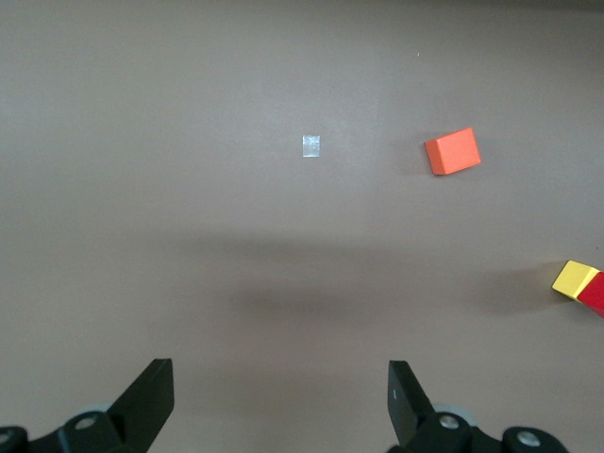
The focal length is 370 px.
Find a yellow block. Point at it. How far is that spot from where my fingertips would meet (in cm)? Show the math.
Where the fingertips would meet: pixel (282, 368), depth: about 16.4 cm
Yellow block: pixel (576, 276), depth: about 52.5 cm
Forward = object depth - fingertip depth = 52.5 - 16.4 = 36.1 cm
Right of the fingertips: about 40.3 cm
Down from the fingertips: about 0.4 cm
Distance = sqrt(forward^2 + right^2 + down^2) = sqrt(36.1^2 + 40.3^2 + 0.4^2) = 54.1 cm
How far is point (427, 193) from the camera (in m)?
0.53
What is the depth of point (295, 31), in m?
0.49
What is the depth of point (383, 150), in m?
0.52
